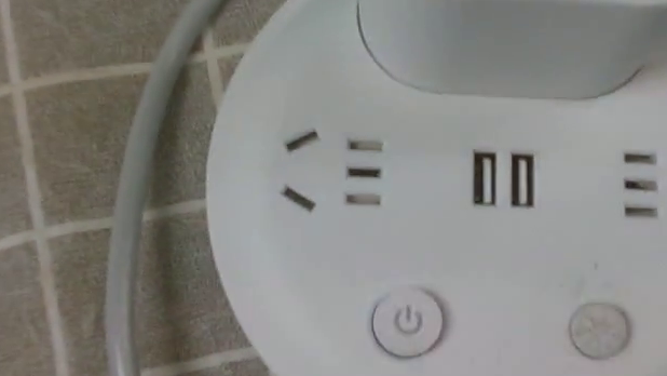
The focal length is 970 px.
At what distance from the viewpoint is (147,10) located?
0.257 m

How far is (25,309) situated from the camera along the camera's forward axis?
0.788 feet

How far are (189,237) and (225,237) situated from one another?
0.030m

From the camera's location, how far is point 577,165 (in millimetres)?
215

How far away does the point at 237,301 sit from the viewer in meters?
0.214

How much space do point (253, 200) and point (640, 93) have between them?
3.59 inches

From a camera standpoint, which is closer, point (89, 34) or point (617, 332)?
point (617, 332)

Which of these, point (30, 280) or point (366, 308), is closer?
point (366, 308)

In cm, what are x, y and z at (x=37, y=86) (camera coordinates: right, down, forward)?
(-7.3, -2.5, 25.1)

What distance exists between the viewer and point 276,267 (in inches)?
8.38

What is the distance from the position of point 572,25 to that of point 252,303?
0.296 ft

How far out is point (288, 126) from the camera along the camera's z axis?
219mm

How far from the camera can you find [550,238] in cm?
21.2

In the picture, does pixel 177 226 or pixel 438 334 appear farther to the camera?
pixel 177 226

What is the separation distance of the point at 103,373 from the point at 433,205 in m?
0.088

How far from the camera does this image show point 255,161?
21.8 cm

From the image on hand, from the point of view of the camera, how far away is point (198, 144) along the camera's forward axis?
24.9 centimetres

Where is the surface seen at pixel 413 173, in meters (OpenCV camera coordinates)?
(0.018, -0.003, 0.216)

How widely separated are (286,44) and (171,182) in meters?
0.049

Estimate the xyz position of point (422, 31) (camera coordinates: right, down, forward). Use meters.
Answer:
(0.017, -0.030, 0.186)

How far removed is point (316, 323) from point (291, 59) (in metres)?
0.060
